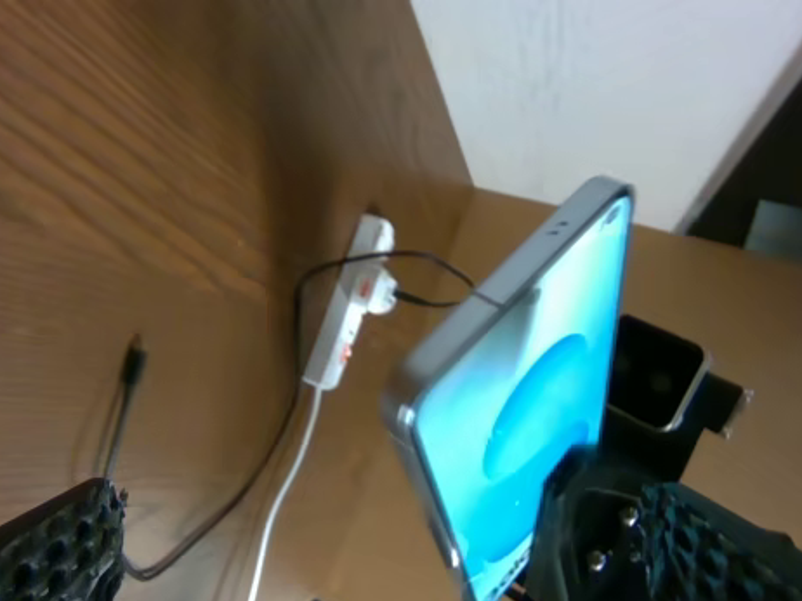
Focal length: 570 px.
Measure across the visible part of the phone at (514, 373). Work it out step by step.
Physical span ≈ 8.6 cm
Endpoints: (429, 523), (623, 184)
Span in the image = √((623 - 429)² + (523 - 184)²) = 391 px
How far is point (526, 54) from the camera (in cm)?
60.6
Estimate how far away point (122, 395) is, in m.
0.383
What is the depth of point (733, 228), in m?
0.909
